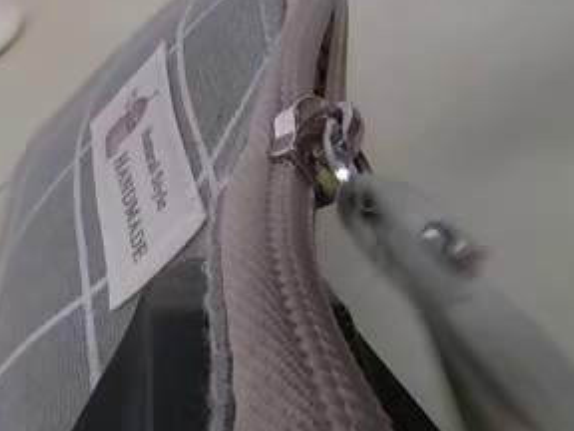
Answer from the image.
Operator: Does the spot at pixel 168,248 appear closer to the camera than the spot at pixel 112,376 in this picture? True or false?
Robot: false
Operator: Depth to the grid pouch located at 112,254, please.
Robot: 13.2 cm
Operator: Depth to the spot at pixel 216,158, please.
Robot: 12.1 cm
